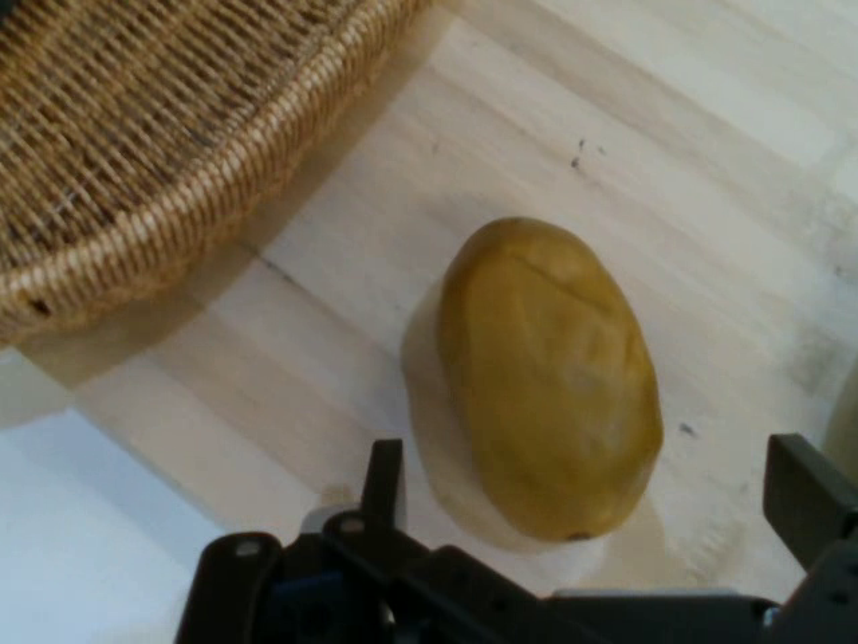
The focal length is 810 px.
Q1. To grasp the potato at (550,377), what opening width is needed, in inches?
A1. 2.1 in

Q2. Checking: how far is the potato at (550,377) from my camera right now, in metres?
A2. 0.201 m

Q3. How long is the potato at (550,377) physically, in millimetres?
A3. 88 mm

